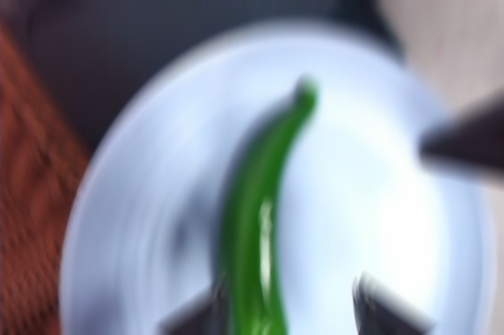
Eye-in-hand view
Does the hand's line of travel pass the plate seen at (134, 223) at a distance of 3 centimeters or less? no
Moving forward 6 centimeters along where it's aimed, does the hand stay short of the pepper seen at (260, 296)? no
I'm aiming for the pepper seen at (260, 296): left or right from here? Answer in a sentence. It's left for the pepper seen at (260, 296).
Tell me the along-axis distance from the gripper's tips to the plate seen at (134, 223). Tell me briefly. 5.5 centimeters or so.
